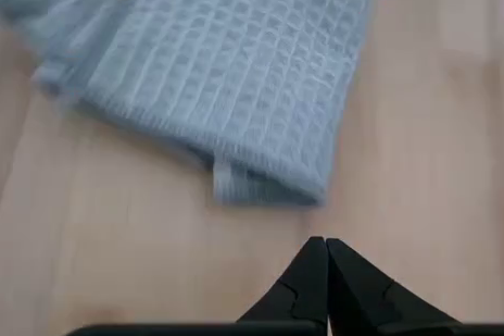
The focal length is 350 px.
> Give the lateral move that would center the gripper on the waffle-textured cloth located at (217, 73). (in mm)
43mm to the left.
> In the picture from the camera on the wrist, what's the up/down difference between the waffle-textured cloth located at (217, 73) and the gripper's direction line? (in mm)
53mm up.
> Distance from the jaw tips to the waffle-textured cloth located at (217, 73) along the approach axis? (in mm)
About 62mm.
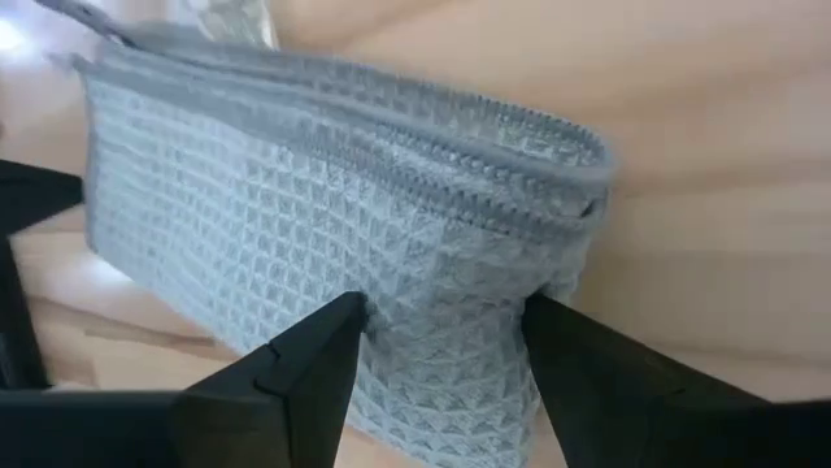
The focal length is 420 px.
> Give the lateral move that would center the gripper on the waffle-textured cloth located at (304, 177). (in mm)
43mm to the left.
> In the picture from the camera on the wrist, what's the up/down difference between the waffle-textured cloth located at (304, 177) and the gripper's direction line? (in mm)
28mm up.
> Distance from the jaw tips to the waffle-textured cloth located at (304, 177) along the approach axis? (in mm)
About 27mm.
